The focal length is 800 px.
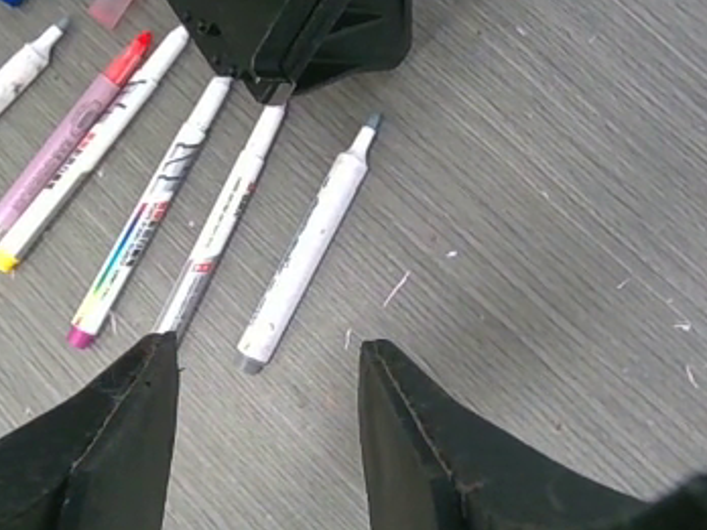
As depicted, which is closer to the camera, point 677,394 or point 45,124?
point 677,394

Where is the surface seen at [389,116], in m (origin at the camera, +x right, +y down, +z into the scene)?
(0.013, -0.058, 0.317)

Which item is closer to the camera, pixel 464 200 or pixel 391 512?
pixel 391 512

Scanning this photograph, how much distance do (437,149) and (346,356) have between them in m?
0.088

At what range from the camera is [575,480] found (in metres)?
0.084

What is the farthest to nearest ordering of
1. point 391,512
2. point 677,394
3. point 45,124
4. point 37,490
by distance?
point 45,124
point 677,394
point 391,512
point 37,490

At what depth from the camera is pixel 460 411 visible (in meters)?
0.107

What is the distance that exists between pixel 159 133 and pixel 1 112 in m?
0.072

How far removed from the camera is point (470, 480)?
0.081 metres

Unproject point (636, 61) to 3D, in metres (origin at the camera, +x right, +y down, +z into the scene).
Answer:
(0.107, -0.077, 0.312)

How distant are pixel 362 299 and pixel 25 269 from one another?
14.1 centimetres

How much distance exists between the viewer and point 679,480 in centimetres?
29.7

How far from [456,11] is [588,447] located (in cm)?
17.4

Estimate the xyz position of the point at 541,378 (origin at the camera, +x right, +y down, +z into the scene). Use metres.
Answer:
(0.069, 0.042, 0.304)

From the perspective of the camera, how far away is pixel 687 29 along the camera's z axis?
0.311 metres

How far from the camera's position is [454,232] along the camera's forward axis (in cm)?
31.1

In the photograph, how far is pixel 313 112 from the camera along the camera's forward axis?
1.045ft

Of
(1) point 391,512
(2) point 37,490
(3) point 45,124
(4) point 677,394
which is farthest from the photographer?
(3) point 45,124

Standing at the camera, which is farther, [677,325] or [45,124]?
[45,124]

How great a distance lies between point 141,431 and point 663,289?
0.800 feet

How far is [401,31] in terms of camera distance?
0.287 meters

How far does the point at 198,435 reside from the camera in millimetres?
311

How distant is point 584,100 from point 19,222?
22.8 cm
